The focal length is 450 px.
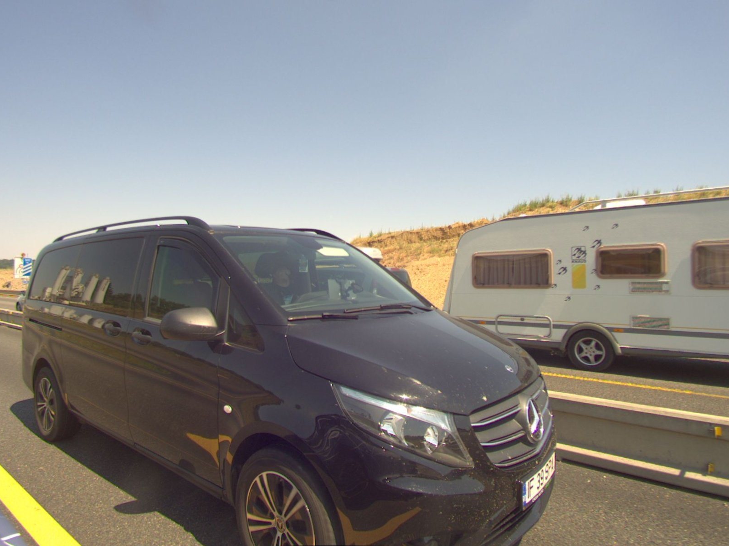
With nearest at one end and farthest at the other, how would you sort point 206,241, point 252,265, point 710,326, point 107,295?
point 107,295, point 206,241, point 252,265, point 710,326

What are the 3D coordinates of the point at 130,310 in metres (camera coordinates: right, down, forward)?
(-2.25, 0.35, 4.21)

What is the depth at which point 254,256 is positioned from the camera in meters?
4.58

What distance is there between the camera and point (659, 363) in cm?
669

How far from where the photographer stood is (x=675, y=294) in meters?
6.53

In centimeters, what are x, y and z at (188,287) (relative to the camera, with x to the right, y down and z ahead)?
(-184, 15, 461)

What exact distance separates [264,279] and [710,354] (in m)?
5.91

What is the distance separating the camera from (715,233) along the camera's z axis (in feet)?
20.6

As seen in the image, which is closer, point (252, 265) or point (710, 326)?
point (252, 265)

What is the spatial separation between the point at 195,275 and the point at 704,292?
21.2 feet

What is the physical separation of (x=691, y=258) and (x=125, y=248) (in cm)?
835

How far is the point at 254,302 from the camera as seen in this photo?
3.66 meters

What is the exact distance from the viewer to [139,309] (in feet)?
14.1

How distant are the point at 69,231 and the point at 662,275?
24.3ft

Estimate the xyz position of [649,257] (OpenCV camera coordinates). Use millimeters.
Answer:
(3997, -209, 6723)

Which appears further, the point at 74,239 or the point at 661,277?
the point at 661,277

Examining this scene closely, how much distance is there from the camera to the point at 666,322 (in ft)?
21.6

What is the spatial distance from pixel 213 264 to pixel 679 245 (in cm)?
615

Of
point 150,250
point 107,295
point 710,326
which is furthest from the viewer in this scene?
point 710,326

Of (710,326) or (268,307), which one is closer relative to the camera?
(268,307)

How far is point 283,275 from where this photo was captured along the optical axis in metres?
4.44

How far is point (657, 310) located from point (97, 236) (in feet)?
23.4

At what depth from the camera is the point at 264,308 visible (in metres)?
3.58
